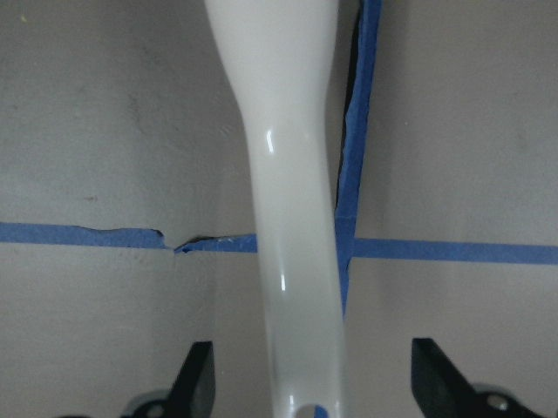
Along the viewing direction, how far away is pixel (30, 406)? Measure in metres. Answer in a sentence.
Pixel (30, 406) is at a depth of 0.223 m.
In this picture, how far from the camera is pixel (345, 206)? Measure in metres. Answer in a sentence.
Pixel (345, 206) sits 0.183 m from the camera.
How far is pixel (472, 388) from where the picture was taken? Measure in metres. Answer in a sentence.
In camera coordinates, pixel (472, 388) has a depth of 0.114 m.
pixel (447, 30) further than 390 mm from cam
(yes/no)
No
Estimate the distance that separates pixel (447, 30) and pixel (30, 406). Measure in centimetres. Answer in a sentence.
A string stretched from pixel (447, 30) to pixel (30, 406) would measure 28.0 cm.
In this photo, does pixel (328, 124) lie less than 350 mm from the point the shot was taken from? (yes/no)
Yes
